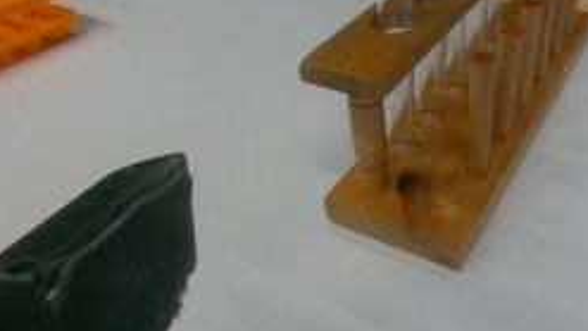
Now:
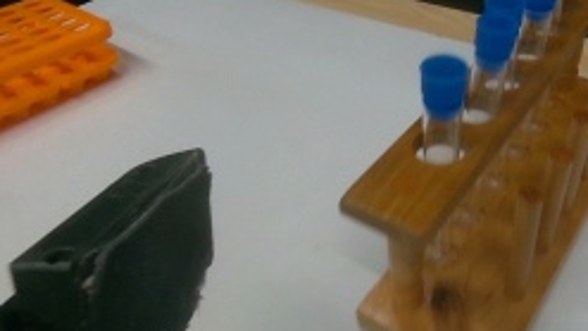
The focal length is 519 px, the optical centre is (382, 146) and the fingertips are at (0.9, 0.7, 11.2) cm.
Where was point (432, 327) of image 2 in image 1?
[398, 204]
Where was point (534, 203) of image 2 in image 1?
[488, 65]
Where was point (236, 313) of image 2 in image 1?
[208, 219]
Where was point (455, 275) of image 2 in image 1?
[420, 163]
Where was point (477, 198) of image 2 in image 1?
[438, 102]
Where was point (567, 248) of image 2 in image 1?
[526, 141]
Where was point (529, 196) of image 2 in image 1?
[483, 59]
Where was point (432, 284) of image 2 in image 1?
[397, 173]
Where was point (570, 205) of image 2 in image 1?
[525, 101]
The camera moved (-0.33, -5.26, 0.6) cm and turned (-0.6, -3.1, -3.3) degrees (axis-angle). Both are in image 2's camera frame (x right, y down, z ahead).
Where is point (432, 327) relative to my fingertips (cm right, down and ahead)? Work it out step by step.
Match in image 1: (398, 204)
Lens distortion: small
Without the rotation = (398, 204) rotated by (0.6, 3.1, 3.3) degrees = (423, 200)
Shift in y = 200 − 327 = -127 px
Pixels from centre = 200 − 146 = 54 px
Depth = (focal length × move down − pixels from centre × move ahead) / shift = (519 × (-5.26) − 54 × 0.6) / (-127) = (-2729.94 − 32.4) / (-127) = -2762.34 / (-127) = 21.8 cm
Right of the camera = (x − centre x) × depth / focal length = (432 − 382) × 21.8 / 519 = 2.1 cm
Down from the camera = (y − centre y) × depth / focal length = (327 − 146) × 21.8 / 519 = 7.6 cm
From the fingertips = (right, down, depth) − fingertips = (2.1, 7.6, 21.8) − (0.9, 0.7, 11.2) = (1.2, 6.9, 10.6) cm
Between the fingers? no
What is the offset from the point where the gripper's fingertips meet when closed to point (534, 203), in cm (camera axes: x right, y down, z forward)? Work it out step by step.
Match in image 1: (488, 65)
Lens distortion: small
Without the rotation = (488, 65) rotated by (0.6, 3.1, 3.3) degrees = (523, 65)
Shift in y = 65 − 203 = -138 px
Pixels from centre = 65 − 146 = -81 px
Depth = (focal length × move down − pixels from centre × move ahead) / shift = (519 × (-5.26) − (-81) × 0.6) / (-138) = (-2729.94 − (-48.6)) / (-138) = -2681.34 / (-138) = 19.4 cm
Right of the camera = (x − centre x) × depth / focal length = (534 − 382) × 19.4 / 519 = 5.7 cm
Down from the camera = (y − centre y) × depth / focal length = (203 − 146) × 19.4 / 519 = 2.1 cm
From the fingertips = (right, down, depth) − fingertips = (5.7, 2.1, 19.4) − (0.9, 0.7, 11.2) = (4.8, 1.4, 8.2) cm
Between the fingers? no
